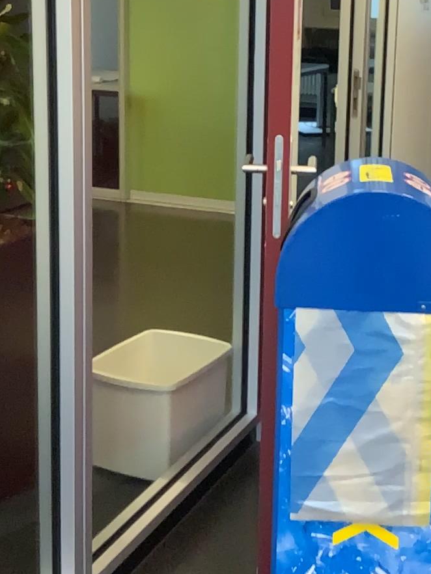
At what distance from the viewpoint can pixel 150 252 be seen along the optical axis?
120 inches

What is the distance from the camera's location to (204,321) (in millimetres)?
3240

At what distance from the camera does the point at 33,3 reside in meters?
2.54

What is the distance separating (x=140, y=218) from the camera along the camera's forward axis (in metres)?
2.99

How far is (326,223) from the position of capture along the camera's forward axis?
191 centimetres

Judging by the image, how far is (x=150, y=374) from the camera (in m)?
2.78

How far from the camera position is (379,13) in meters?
4.35

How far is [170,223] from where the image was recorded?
3.05m

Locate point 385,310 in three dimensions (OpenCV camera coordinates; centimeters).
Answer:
(31, 5, 193)

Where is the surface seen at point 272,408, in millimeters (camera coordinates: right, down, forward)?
(112, 235, 2068)

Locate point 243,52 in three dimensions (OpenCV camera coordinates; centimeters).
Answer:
(8, -69, 302)

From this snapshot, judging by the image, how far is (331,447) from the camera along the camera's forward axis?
6.58 ft
